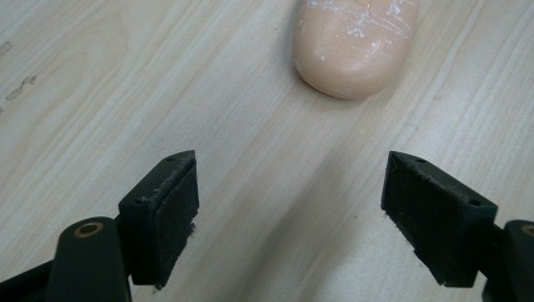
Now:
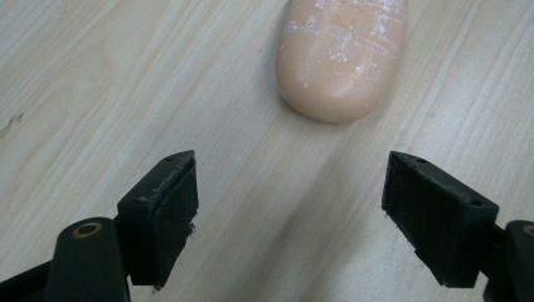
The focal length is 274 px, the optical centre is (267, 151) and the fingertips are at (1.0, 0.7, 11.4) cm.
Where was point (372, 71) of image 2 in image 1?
[386, 47]
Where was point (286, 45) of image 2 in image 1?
[305, 20]
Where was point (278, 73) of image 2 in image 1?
[296, 47]
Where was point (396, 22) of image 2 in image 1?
[410, 4]
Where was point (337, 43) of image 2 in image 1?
[354, 19]
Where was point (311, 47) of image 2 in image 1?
[330, 22]
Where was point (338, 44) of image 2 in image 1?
[355, 21]
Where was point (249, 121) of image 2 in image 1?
[263, 94]
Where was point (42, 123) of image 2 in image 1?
[55, 87]
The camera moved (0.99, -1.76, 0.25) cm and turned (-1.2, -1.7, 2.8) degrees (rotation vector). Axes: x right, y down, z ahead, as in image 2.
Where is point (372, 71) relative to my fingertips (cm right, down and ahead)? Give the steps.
Same point in image 1: (386, 47)
Lens distortion: small
With the camera's turn undone = (386, 47) rotated by (1.2, 1.7, -2.8) degrees = (391, 33)
Disparity in y = 33 - 71 = -38 px
Pixels from centre = 33 - 151 = -118 px
Depth = (focal length * move down - pixels from centre * move ahead) / disparity = (274 * (-1.76) - (-118) * 0.25) / (-38) = (-482.24 - (-29.5)) / (-38) = -452.74 / (-38) = 11.9 cm
Right of the camera = (x - centre x) * depth / focal length = (372 - 267) * 11.9 / 274 = 4.6 cm
Down from the camera = (y - centre y) * depth / focal length = (71 - 151) * 11.9 / 274 = -3.5 cm
Offset = (right, down, depth) - fingertips = (4.6, -3.5, 11.9) - (1.0, 0.7, 11.4) = (3.6, -4.2, 0.5) cm
If I closed now, would that point be between the fingertips? no
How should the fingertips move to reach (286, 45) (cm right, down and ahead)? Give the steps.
Same point in image 1: (305, 20)
Lens distortion: small
With the camera's turn undone = (305, 20) rotated by (1.2, 1.7, -2.8) degrees = (307, 10)
Disparity in y = 10 - 45 = -35 px
Pixels from centre = 10 - 151 = -141 px
Depth = (focal length * move down - pixels from centre * move ahead) / disparity = (274 * (-1.76) - (-141) * 0.25) / (-35) = (-482.24 - (-35.25)) / (-35) = -446.99 / (-35) = 12.8 cm
Right of the camera = (x - centre x) * depth / focal length = (286 - 267) * 12.8 / 274 = 0.9 cm
Down from the camera = (y - centre y) * depth / focal length = (45 - 151) * 12.8 / 274 = -5.0 cm
Offset = (right, down, depth) - fingertips = (0.9, -5.0, 12.8) - (1.0, 0.7, 11.4) = (-0.1, -5.7, 1.4) cm
If I closed now, would that point be between the fingertips? no
